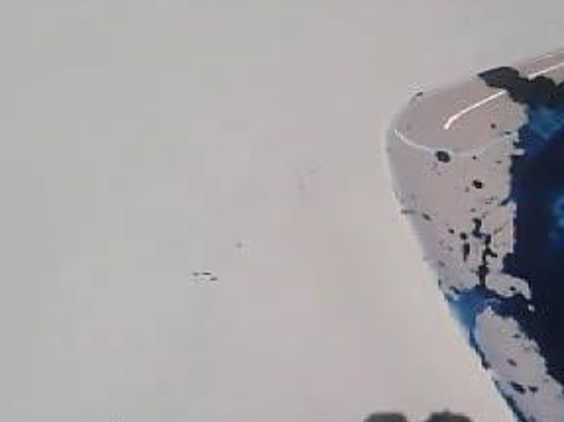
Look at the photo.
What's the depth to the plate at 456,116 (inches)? ~12.0 in
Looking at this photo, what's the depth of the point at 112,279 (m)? ~0.303 m
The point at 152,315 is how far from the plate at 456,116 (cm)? ~11.2 cm
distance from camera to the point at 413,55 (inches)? ~14.4 in
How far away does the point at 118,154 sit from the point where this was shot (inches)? ~13.8 in
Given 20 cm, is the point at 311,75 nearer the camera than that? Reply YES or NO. NO
